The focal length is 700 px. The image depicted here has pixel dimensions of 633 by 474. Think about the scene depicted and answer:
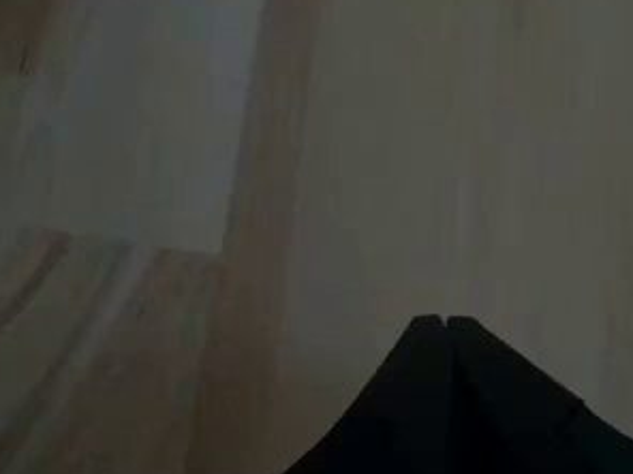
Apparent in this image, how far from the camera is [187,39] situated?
0.164 m

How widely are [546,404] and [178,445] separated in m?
0.092

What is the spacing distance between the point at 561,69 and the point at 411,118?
0.046 m

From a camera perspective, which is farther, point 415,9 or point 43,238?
point 415,9

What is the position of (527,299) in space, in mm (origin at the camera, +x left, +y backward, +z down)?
(-51, -163, 15)

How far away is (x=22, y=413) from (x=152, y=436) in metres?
0.025

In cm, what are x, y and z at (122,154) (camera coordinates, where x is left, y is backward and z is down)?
(4.2, -15.6, -1.8)

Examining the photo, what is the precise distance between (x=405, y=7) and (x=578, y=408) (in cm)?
13.0

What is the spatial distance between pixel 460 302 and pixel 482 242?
16 millimetres

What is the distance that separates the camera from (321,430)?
14.9cm

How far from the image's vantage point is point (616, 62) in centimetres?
18.2

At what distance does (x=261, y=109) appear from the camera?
0.163 metres

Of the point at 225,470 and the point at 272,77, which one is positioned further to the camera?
the point at 272,77

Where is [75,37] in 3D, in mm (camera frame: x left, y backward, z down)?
(54, -160, -45)

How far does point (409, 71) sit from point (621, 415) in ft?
0.322

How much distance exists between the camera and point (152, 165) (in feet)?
0.513

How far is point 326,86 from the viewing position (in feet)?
0.548

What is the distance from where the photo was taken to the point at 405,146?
6.56 inches

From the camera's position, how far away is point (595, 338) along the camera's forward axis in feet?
0.535

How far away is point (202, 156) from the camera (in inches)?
6.24
